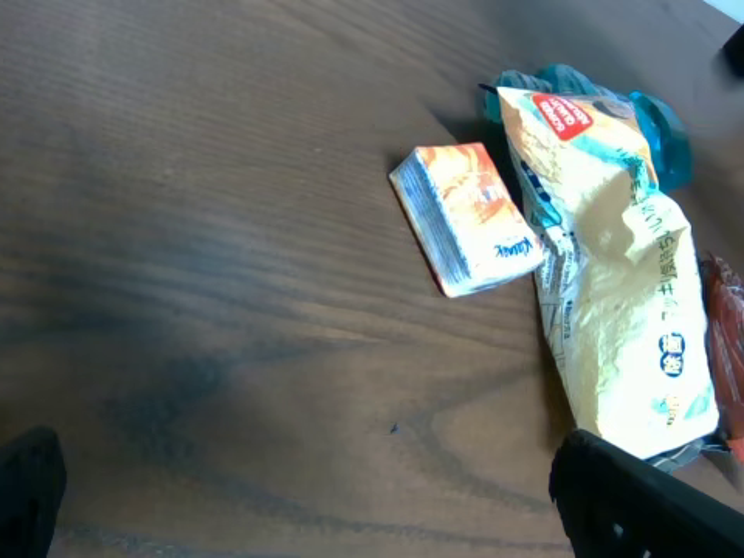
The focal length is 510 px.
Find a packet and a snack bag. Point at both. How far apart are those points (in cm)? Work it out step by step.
Packet: pixel (481, 245), depth ~ 23.5 cm
Snack bag: pixel (616, 278), depth ~ 24.3 cm
Offset across the image ~ 7.1 cm
Depth offset = 24.3 - 23.5 = 0.8 cm
Total distance = sqrt(offset across the image**2 + depth offset**2) = sqrt(7.1**2 + 0.8**2) = 7.1 cm
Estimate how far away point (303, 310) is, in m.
0.21
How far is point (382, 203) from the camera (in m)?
0.25
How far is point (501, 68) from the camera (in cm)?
35.8
